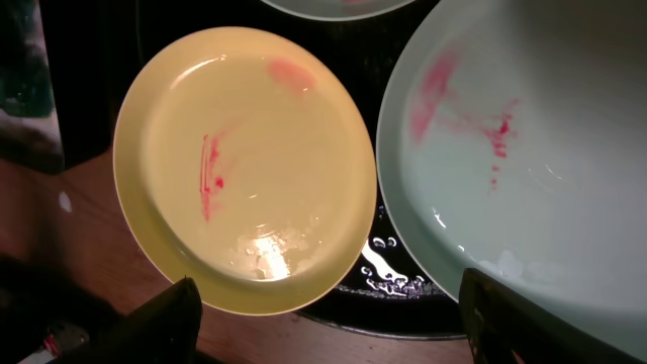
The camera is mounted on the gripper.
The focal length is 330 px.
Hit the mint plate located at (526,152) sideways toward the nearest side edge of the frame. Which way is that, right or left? Right
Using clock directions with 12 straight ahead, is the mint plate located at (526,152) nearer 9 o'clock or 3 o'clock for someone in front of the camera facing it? 9 o'clock
